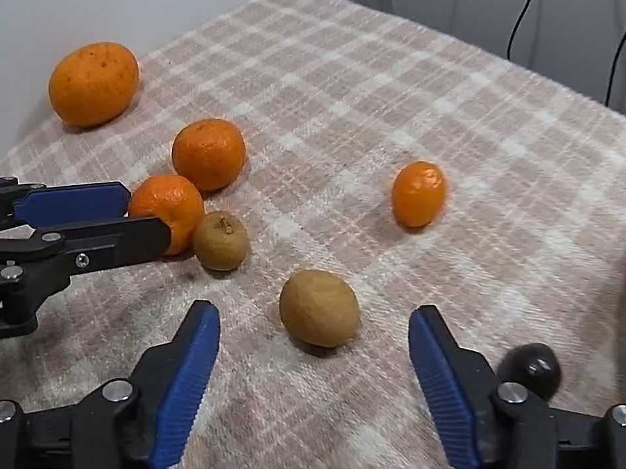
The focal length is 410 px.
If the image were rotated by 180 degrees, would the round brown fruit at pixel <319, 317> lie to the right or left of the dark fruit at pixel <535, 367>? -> right
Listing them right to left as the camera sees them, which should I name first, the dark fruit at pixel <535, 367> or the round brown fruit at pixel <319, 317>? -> the dark fruit
